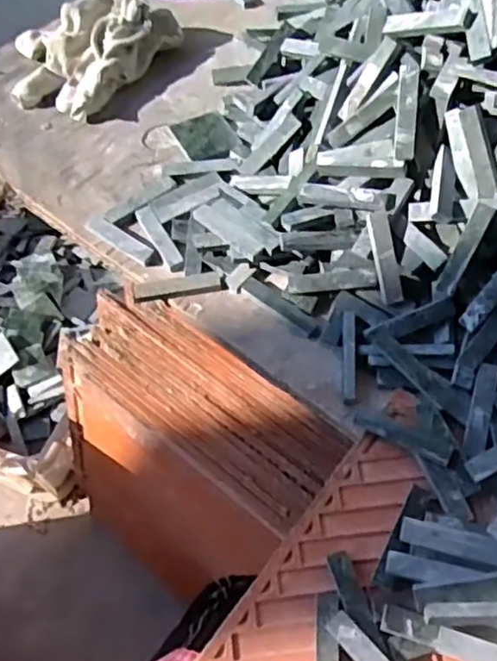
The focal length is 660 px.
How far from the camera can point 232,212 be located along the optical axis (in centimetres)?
48.4

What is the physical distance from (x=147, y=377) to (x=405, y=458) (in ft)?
1.001

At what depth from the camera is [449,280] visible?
0.427 metres

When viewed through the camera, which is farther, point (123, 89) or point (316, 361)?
point (123, 89)

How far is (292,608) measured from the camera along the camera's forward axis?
0.378 metres

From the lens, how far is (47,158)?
1.752 feet

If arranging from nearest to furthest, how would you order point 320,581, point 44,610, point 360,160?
1. point 320,581
2. point 360,160
3. point 44,610

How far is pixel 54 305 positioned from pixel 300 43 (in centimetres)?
52.8

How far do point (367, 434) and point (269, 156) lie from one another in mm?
232

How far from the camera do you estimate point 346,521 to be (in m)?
0.399

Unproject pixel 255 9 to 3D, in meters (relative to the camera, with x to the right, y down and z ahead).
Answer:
(0.007, -0.314, 0.634)

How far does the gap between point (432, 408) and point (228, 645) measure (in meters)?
0.187

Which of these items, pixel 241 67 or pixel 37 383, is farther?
pixel 37 383

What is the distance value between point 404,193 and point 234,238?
0.404ft

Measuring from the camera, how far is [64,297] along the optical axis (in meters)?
0.935

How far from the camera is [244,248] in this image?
470mm

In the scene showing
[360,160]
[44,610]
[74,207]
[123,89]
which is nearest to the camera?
[360,160]

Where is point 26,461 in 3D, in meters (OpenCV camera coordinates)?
(-0.253, 0.149, 0.755)

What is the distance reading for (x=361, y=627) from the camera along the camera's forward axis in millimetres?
362

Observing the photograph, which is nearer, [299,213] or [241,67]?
[299,213]

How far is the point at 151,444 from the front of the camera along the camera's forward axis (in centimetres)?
63.2

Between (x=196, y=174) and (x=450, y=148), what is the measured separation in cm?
19.8

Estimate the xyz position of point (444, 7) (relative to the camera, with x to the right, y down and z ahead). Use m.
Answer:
(0.129, -0.213, 0.425)
